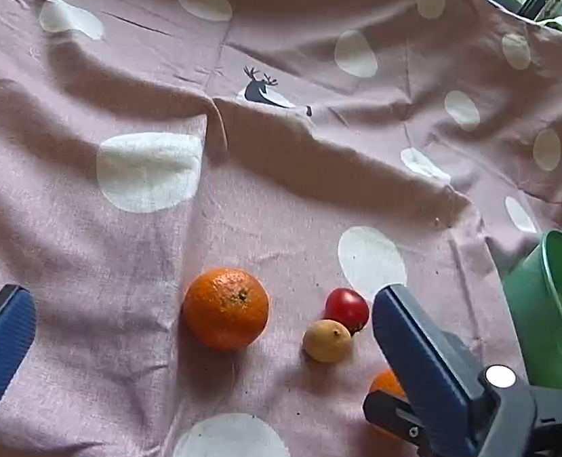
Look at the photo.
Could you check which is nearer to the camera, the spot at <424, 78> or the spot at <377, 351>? Going with the spot at <377, 351>.
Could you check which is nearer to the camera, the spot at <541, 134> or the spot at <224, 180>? Going with the spot at <224, 180>.
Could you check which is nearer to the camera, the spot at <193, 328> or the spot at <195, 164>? Going with the spot at <193, 328>.
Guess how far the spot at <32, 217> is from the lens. Its depth is about 19.2 cm.
